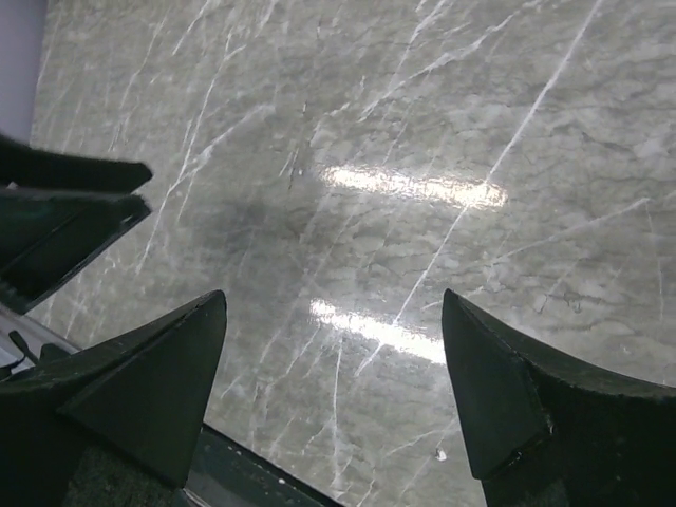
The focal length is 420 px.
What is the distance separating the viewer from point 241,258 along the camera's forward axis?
38.8 centimetres

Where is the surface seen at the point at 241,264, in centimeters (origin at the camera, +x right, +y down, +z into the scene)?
(-9.8, 1.2, 38.8)

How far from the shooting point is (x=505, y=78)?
10.80 inches

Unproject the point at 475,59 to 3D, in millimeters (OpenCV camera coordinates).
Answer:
(89, -132, 285)

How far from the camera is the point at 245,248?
38.6 centimetres

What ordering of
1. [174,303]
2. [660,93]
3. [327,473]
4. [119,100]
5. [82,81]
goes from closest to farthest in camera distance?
[660,93], [327,473], [174,303], [119,100], [82,81]

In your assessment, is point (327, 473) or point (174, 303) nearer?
point (327, 473)

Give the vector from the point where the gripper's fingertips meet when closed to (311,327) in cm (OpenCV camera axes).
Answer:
(-2.4, 4.5, 19.7)

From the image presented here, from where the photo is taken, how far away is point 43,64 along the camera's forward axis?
59.8 centimetres

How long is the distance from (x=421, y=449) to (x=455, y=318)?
20.6 centimetres

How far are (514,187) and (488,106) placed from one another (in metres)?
0.059

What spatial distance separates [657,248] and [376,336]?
0.610ft

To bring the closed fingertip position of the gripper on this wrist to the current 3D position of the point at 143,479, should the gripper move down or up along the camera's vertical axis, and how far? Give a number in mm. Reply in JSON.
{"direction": "down", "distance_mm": 32}

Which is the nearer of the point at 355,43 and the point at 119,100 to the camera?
the point at 355,43

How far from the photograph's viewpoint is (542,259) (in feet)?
0.852

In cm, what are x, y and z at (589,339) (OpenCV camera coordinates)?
(14.5, 5.3, 24.5)

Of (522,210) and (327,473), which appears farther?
(327,473)

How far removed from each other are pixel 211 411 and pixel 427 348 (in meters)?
0.233

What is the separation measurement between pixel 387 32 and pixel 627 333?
0.266 metres

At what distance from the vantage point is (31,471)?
62mm

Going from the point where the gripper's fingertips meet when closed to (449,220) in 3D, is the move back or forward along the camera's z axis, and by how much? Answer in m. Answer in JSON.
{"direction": "forward", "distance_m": 0.141}

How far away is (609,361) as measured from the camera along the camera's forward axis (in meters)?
0.240

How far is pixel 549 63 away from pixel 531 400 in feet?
0.837

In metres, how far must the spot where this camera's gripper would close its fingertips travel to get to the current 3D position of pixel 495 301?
0.162

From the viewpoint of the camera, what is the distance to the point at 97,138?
518mm

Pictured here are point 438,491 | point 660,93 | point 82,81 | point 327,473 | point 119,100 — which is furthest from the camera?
point 82,81

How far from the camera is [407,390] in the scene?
0.302 metres
